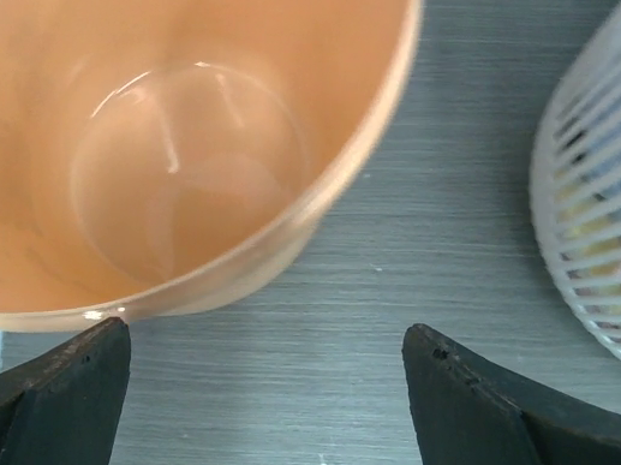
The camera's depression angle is 79°.
